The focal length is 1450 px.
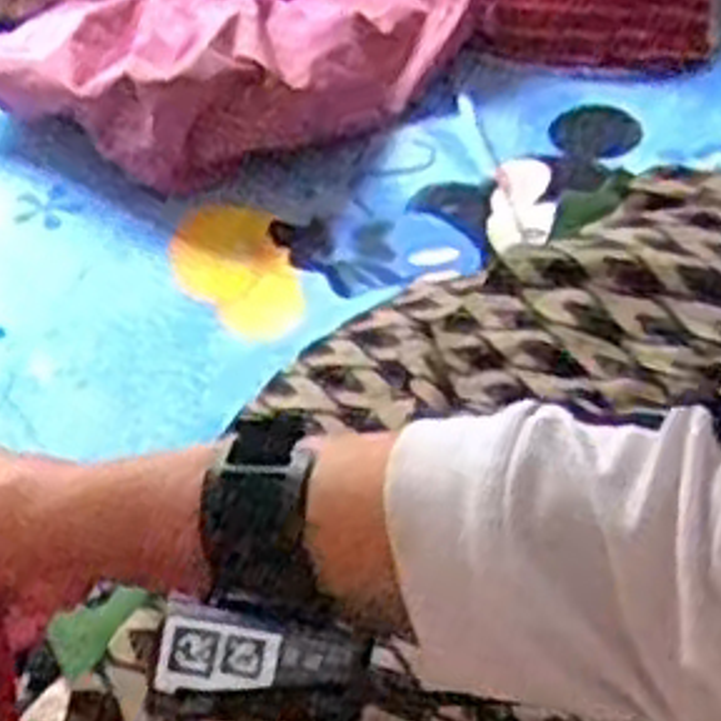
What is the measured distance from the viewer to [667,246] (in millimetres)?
713

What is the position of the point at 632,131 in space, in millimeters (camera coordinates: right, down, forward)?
(194, -163, 1047)

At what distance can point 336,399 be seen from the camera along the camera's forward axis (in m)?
0.676

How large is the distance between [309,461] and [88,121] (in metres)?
0.542

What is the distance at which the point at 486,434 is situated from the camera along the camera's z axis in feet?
1.539

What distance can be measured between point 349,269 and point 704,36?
14.29 inches

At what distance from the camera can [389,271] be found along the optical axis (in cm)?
96.1

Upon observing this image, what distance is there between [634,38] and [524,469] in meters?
0.753

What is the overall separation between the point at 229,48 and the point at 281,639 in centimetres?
58.2

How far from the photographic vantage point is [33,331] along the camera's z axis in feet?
2.946

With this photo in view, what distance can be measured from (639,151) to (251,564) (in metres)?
0.638

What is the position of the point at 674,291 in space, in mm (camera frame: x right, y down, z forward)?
(146, -32, 683)

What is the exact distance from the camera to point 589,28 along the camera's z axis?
110.9 cm

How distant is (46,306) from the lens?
2.981 ft

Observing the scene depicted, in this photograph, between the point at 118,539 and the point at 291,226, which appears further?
the point at 291,226

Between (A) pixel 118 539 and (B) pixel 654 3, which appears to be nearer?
(A) pixel 118 539

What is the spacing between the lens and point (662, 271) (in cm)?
69.3

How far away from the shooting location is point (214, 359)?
34.56 inches

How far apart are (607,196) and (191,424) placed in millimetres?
270

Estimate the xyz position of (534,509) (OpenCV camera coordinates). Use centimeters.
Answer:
(5.1, 4.4, 42.7)

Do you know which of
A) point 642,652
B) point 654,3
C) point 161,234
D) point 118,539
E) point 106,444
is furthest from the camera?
point 654,3

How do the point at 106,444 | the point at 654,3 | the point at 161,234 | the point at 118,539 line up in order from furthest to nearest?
the point at 654,3
the point at 161,234
the point at 106,444
the point at 118,539

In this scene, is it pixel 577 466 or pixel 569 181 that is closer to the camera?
pixel 577 466
